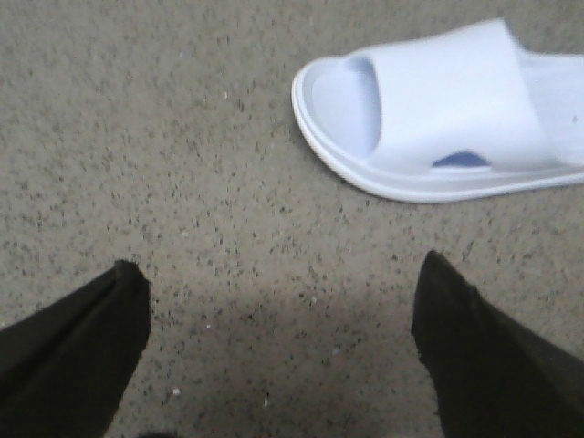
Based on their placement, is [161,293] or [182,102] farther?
[182,102]

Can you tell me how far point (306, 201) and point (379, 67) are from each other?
8.7 cm

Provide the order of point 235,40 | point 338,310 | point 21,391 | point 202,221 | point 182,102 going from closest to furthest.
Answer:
point 21,391 → point 338,310 → point 202,221 → point 182,102 → point 235,40

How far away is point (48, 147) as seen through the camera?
0.275 metres

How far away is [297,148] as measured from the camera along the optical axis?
278 mm

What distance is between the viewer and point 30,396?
0.216 feet

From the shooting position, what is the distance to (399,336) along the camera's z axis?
22.4 cm

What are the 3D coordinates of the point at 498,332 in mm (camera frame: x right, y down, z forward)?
(37, 24, 80)

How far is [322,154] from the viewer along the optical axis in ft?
0.836

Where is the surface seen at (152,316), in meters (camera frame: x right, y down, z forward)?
(-0.071, 0.059, 0.227)

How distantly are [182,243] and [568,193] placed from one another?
224 millimetres

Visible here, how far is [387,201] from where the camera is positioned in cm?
26.2

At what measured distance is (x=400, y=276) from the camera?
0.239m

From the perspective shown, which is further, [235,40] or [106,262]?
[235,40]

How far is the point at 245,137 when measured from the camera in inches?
11.01

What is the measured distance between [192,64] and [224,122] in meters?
0.055

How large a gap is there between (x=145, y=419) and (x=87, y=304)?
15.1 centimetres

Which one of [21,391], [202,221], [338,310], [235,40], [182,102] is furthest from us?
[235,40]

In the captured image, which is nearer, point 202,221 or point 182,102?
point 202,221

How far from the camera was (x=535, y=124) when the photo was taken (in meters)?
0.223

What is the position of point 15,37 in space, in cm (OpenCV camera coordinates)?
(-19.5, -11.3, 31.7)

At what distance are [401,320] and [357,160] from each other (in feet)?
0.289

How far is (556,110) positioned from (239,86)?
0.194 m
